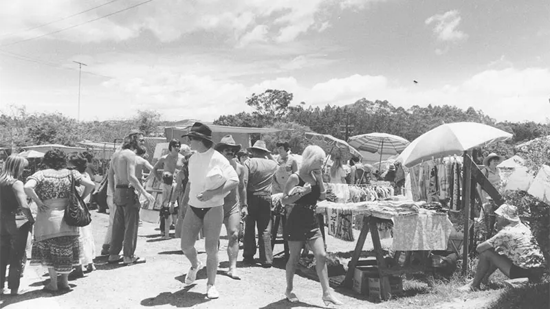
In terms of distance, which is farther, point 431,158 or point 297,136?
point 297,136

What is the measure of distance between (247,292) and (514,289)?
3135 millimetres

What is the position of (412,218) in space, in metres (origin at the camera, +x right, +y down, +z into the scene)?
(1.78, 0.83, 5.35)

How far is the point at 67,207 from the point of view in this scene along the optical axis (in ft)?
15.7

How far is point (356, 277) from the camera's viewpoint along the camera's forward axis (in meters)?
5.49

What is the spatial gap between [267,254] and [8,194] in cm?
355

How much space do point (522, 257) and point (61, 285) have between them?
5.57m

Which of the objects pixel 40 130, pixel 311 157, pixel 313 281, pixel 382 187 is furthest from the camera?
pixel 40 130

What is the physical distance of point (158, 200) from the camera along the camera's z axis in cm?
838

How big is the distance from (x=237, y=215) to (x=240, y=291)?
1.06 meters

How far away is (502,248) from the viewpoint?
5188mm

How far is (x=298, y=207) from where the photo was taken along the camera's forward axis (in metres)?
4.69

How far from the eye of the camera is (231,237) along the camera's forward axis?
5574 millimetres

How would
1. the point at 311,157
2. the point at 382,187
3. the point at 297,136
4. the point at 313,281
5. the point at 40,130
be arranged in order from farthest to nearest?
the point at 297,136 > the point at 40,130 > the point at 382,187 > the point at 313,281 > the point at 311,157

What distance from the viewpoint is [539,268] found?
504 cm

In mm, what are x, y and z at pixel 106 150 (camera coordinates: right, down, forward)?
(-8873, -235, 21641)

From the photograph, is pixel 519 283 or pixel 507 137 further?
pixel 507 137

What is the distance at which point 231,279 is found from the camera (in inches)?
219

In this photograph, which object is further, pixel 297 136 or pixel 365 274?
pixel 297 136

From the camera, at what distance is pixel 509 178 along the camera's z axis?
4.45m

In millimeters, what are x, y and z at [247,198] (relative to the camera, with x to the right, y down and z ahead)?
(-434, 681, 6418)

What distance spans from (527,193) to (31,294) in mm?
5508

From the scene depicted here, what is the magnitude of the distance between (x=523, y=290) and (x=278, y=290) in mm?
2846
